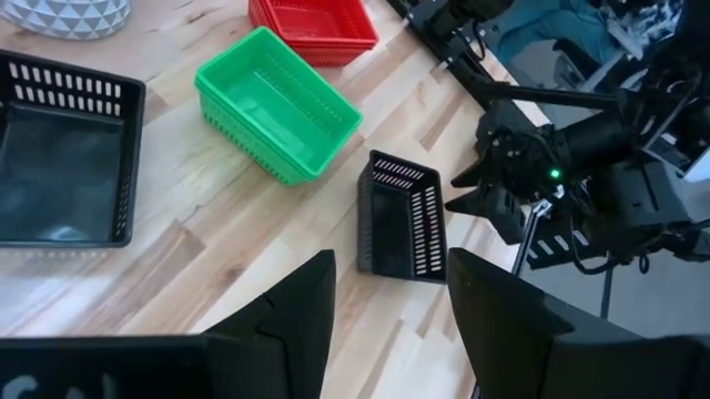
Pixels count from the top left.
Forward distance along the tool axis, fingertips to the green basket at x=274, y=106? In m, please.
Along the gripper's pointing direction, the green basket at x=274, y=106 lies ahead of the fingertips by 0.362 m.

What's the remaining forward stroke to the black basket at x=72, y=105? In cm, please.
The remaining forward travel before the fingers are even with the black basket at x=72, y=105 is 23.8 cm.

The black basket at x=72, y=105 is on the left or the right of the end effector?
Aligning the TCP with the black basket at x=72, y=105 requires a shift to the left.

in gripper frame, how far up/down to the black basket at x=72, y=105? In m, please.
In the tool frame, the vertical correction needed to align with the black basket at x=72, y=105 is 0.029 m up.

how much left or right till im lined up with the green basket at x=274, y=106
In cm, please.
The lateral shift required before the jaws line up with the green basket at x=274, y=106 is 11.5 cm left.

